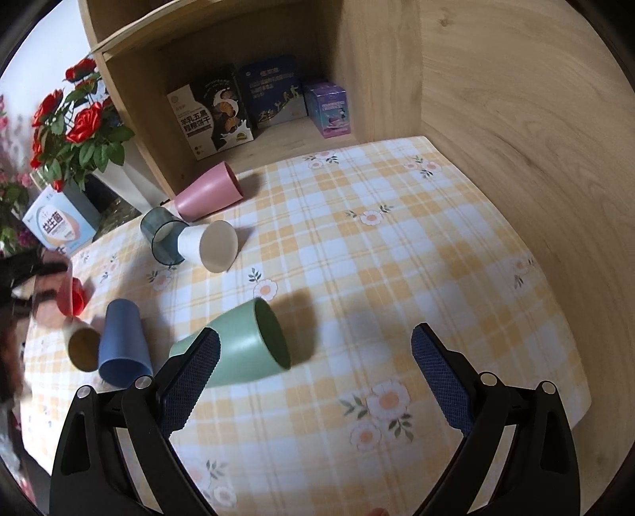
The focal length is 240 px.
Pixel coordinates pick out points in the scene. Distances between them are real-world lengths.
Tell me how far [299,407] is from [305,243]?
197 mm

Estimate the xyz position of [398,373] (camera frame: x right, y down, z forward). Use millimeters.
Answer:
(80, 102, 204)

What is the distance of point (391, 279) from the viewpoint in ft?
0.870

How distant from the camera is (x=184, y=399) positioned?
0.233 feet

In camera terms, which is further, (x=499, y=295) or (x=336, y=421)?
(x=499, y=295)

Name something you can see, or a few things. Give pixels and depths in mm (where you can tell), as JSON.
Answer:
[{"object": "white cup", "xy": [208, 246], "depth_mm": 279}, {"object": "green cup", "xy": [242, 349], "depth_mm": 179}, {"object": "pink cup", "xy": [208, 193], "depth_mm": 349}, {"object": "blue cup", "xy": [122, 343], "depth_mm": 202}, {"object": "tan cup", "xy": [81, 345]}, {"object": "dark teal cup", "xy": [162, 235], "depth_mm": 297}]

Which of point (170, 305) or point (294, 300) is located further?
point (170, 305)

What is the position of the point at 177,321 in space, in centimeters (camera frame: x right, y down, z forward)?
(-17.6, 7.4, 27.8)

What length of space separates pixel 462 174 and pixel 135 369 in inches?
23.23

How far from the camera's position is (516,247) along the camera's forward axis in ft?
0.836

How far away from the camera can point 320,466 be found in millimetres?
164

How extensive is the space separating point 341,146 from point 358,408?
49.9 cm

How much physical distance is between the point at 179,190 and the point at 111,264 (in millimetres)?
219

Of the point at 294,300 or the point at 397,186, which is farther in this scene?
the point at 397,186

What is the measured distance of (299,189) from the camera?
38.6 centimetres

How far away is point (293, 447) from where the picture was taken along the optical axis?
0.179 m

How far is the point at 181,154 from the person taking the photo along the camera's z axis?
1.622ft

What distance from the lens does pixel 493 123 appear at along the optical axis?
0.781 feet
